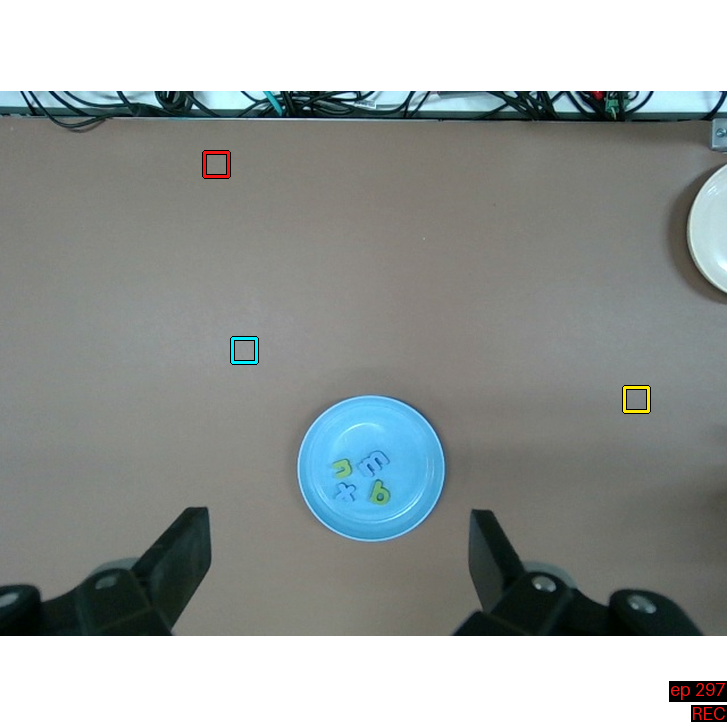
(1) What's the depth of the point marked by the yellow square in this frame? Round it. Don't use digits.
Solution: sixty-two centimetres
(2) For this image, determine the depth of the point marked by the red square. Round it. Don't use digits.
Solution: sixty-two centimetres
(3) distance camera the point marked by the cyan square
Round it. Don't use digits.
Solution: sixty-two centimetres
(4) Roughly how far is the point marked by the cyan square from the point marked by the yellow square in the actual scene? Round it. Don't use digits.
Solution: fifty-six centimetres
